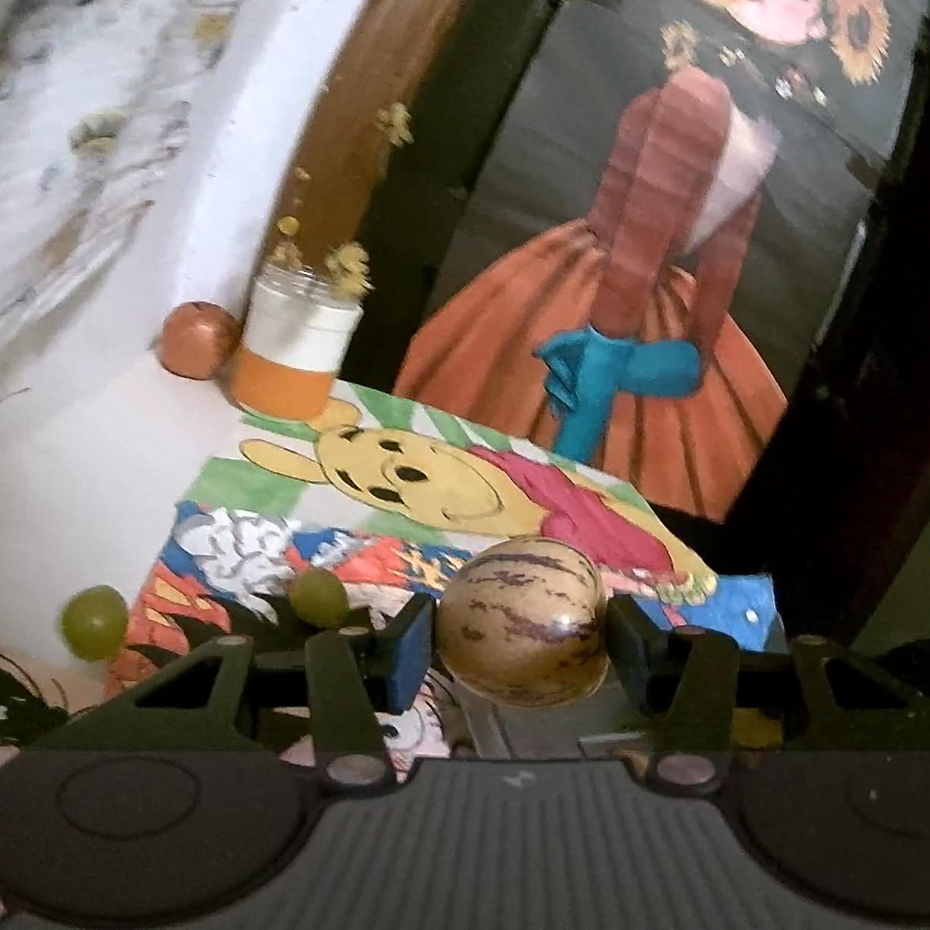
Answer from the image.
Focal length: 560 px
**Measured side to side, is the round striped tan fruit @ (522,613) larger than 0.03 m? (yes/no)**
yes

